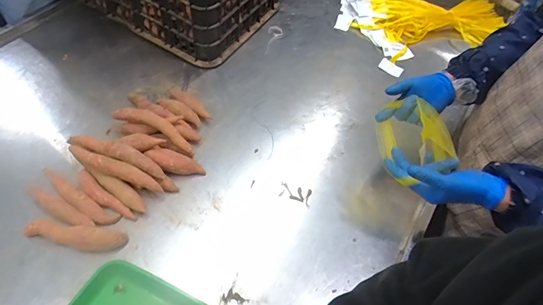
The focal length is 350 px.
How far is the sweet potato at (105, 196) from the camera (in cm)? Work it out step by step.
Endpoints: (80, 171), (135, 220)
True span ≈ 13.6 cm
Apparent span = sqrt((135 - 80)^2 + (220 - 171)^2) = 74 px
Distance = focal length * true span / apparent span = 350 * 13.6 / 74 = 64.3 cm
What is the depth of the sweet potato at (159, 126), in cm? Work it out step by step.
Endpoints: (113, 112), (193, 153)
True span ≈ 18.2 cm
Apparent span = sqrt((193 - 113)^2 + (153 - 112)^2) = 90 px
Distance = focal length * true span / apparent span = 350 * 18.2 / 90 = 70.8 cm
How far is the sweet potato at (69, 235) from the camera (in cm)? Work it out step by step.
Endpoints: (23, 229), (125, 244)
True span ≈ 17.7 cm
Apparent span = sqrt((125 - 23)^2 + (244 - 229)^2) = 103 px
Distance = focal length * true span / apparent span = 350 * 17.7 / 103 = 60.1 cm
